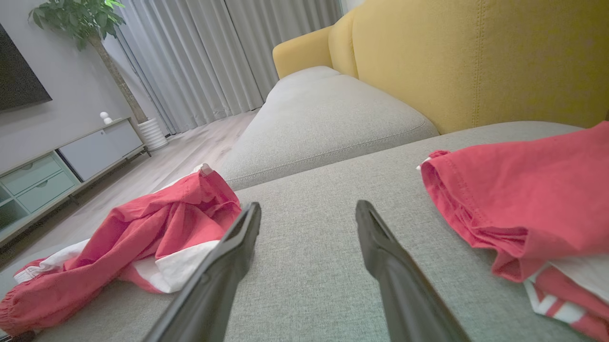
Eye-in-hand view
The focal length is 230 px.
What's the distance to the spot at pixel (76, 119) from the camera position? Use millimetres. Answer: Around 2258 mm.
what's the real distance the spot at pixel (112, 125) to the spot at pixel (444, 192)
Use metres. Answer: About 3.000 m, straight-line.
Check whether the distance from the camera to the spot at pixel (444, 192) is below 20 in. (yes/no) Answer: yes
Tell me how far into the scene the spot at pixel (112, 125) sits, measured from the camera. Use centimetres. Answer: About 228.9 cm from the camera.
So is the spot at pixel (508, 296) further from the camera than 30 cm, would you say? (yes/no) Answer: no
